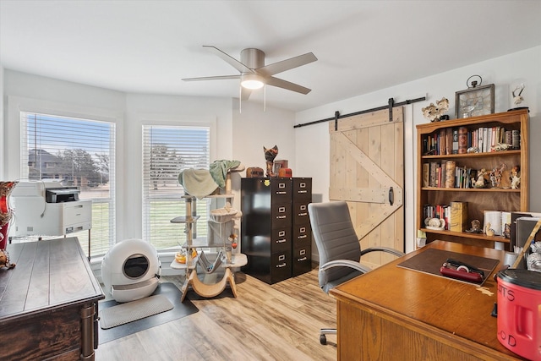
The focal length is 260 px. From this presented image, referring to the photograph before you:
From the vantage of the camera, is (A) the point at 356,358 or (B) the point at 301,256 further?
(B) the point at 301,256

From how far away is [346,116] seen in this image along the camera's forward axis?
12.5 feet

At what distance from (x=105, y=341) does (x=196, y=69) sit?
2.61 metres

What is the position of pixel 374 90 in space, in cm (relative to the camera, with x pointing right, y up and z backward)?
(137, 119, -346)

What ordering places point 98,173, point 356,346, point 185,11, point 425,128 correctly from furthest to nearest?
1. point 98,173
2. point 425,128
3. point 185,11
4. point 356,346

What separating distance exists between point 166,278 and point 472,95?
4.12m

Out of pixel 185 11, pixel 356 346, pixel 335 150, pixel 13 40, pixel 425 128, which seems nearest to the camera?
pixel 356 346

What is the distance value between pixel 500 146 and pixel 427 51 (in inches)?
42.1

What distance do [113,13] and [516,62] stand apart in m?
3.43

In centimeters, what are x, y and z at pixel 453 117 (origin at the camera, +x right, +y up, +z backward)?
(196, 67, -279)

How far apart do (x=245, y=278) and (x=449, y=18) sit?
3368 mm

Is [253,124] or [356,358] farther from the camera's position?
[253,124]

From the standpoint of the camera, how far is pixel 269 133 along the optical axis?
419 cm

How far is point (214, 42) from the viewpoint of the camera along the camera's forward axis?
2.19m

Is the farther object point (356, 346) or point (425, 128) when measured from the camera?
point (425, 128)

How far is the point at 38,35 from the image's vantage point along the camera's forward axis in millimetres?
2084

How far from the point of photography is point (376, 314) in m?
1.05

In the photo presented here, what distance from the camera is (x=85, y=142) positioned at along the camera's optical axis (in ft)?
10.7

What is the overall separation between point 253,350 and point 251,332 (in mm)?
232

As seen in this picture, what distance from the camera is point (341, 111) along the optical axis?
389 cm

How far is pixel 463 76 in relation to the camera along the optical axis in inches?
108

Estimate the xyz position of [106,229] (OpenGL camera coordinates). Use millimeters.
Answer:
(-2138, -641, -3414)

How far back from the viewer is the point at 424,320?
95 centimetres
